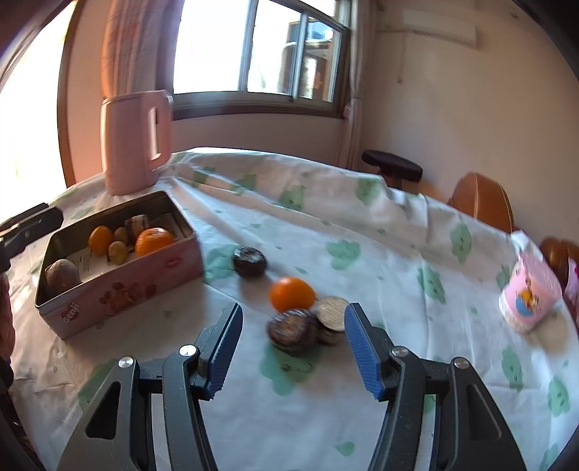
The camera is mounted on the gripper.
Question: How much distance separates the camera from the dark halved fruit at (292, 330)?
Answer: ~15.8 cm

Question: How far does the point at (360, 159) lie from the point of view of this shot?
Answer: ~218.7 cm

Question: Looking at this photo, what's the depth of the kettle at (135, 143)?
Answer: ~32.7 cm

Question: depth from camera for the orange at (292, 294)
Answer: ~18.5 cm

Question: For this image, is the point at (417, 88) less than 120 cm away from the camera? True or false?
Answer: False

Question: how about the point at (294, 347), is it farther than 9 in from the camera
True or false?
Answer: False

